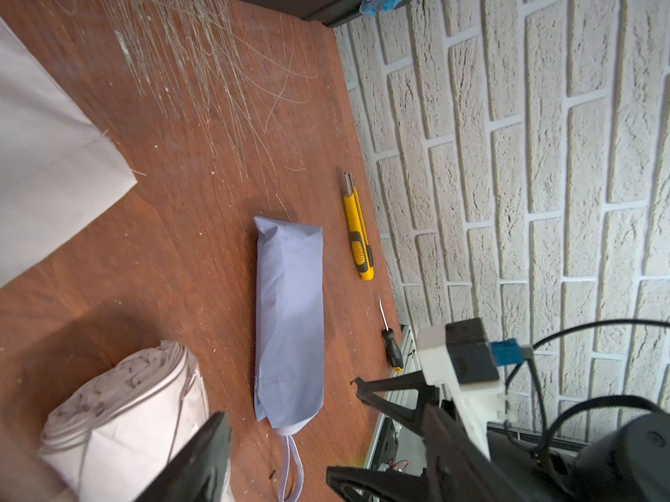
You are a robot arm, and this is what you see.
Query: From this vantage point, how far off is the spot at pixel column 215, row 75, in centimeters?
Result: 22.6 centimeters.
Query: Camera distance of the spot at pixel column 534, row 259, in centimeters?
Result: 48.3 centimeters.
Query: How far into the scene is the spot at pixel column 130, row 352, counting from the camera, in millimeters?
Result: 157 millimeters.
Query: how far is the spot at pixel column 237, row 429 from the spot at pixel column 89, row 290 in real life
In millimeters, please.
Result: 143 millimeters.
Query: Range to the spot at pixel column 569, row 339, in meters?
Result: 0.518 meters.
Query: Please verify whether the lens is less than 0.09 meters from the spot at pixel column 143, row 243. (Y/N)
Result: N.
